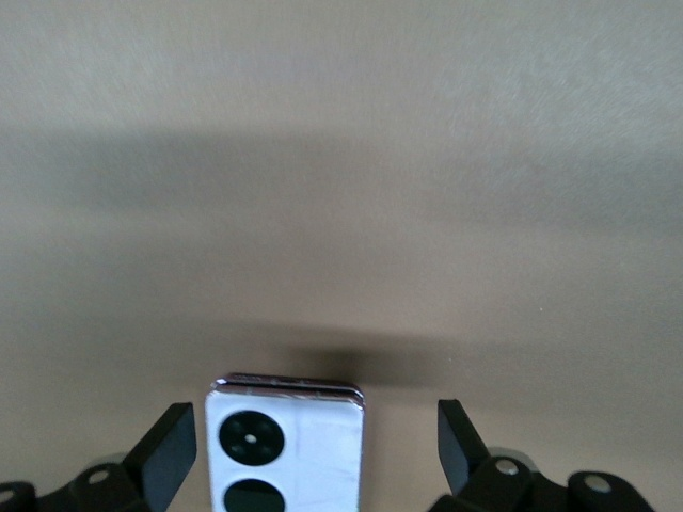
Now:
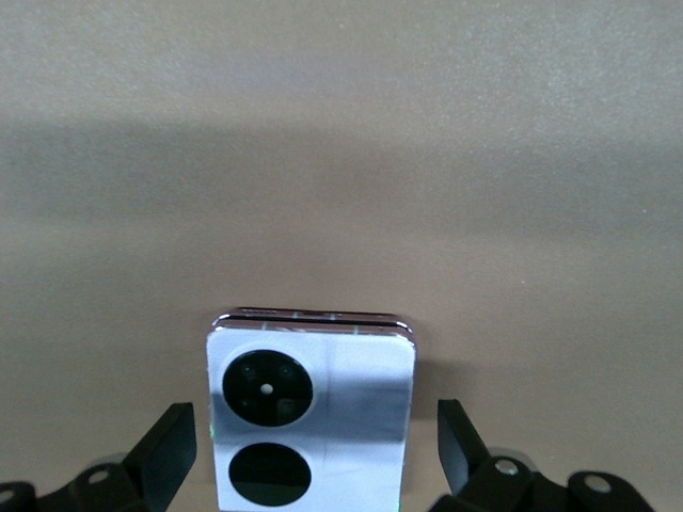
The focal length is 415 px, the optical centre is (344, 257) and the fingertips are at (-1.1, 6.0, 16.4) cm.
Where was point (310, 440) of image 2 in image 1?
[283, 477]
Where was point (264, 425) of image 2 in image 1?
[248, 464]
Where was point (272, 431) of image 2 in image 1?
[255, 469]
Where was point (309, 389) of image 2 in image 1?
[282, 439]
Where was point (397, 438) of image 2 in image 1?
[350, 479]
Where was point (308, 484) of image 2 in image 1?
[284, 509]
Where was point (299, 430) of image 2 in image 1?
[275, 469]
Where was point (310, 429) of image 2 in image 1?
[283, 469]
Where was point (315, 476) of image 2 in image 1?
[289, 504]
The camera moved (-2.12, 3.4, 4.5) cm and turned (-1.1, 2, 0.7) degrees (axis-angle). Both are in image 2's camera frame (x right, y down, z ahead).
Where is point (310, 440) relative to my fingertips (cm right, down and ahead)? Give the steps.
Same point in image 1: (283, 477)
Lens distortion: small
Without the rotation = (283, 477) rotated by (1.1, -2, -0.7) degrees = (271, 469)
Parallax in x = 271 - 310 = -39 px
Pixels from centre = 271 - 344 = -73 px
Depth = (focal length × move right - pixels from centre × move ahead) / parallax = (415 × (-2.12) - (-73) × 4.5) / (-39) = (-879.8 - (-328.5)) / (-39) = -551.3 / (-39) = 14.1 cm
Right of the camera = (x - centre x) × depth / focal length = (310 - 344) × 14.1 / 415 = -1.2 cm
Down from the camera = (y - centre y) × depth / focal length = (440 - 257) × 14.1 / 415 = 6.2 cm
From the fingertips = (right, down, depth) - fingertips = (-1.2, 6.2, 14.1) - (-1.1, 6.0, 16.4) = (-0.1, 0.2, -2.3) cm
Between the fingers? yes
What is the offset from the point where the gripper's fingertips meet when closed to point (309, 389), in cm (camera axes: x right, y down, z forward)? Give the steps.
Same point in image 1: (282, 439)
Lens distortion: small
Without the rotation = (282, 439) rotated by (1.1, -2, -0.7) degrees = (270, 431)
Parallax in y = 431 - 389 = 42 px
Pixels from centre = 431 - 257 = 174 px
Depth = (focal length × move down - pixels from centre × move ahead) / parallax = (415 × 3.4 - 174 × 4.5) / 42 = (1411 - 783) / 42 = 628 / 42 = 15.0 cm
Right of the camera = (x - centre x) × depth / focal length = (309 - 344) × 15.0 / 415 = -1.3 cm
Down from the camera = (y - centre y) × depth / focal length = (389 - 257) × 15.0 / 415 = 4.8 cm
From the fingertips = (right, down, depth) - fingertips = (-1.3, 4.8, 15.0) - (-1.1, 6.0, 16.4) = (-0.2, -1.2, -1.4) cm
Between the fingers? maybe
